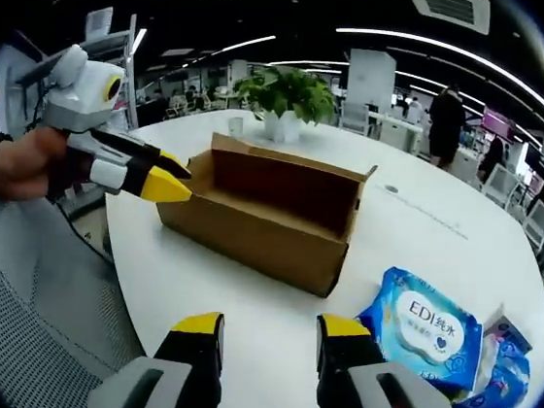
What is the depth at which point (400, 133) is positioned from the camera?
2529 millimetres

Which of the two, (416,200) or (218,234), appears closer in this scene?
(218,234)

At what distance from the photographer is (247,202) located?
0.384 m

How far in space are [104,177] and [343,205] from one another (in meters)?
0.313

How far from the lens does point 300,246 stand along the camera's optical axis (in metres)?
0.198

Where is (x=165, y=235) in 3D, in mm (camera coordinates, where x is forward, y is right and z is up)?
(301, -173, -49)

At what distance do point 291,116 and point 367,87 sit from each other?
17.336ft

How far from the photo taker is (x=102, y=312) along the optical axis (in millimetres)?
153

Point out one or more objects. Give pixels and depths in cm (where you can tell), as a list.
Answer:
- blue crinkly plastic wipes pack (428, 327): 14.2 cm
- smaller blue packet (501, 378)

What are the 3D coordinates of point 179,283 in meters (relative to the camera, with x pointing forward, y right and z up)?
(0.226, -0.117, -0.098)

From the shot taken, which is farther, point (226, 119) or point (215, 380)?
point (226, 119)

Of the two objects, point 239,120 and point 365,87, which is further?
point 365,87

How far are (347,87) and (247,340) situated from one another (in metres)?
6.067

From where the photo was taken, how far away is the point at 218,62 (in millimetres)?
4955

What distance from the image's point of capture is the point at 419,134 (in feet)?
7.924

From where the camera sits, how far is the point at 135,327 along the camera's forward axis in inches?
6.43

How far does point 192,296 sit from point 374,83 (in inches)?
234.47

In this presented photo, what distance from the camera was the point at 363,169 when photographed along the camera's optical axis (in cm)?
58.5
